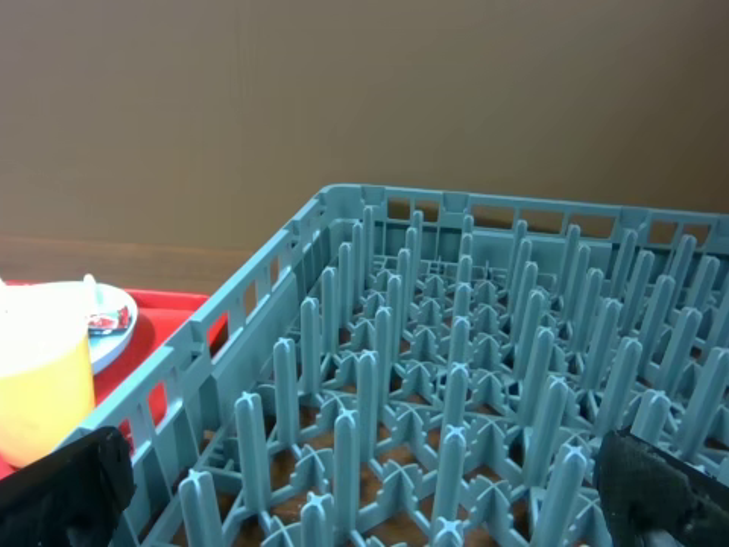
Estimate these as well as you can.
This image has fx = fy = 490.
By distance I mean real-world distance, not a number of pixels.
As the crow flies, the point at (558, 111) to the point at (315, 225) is thirty centimetres.
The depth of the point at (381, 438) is thirty-five centimetres.
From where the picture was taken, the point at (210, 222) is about sixty-five centimetres away.
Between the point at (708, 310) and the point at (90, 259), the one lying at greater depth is the point at (90, 259).
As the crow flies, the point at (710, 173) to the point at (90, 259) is seventy-five centimetres.
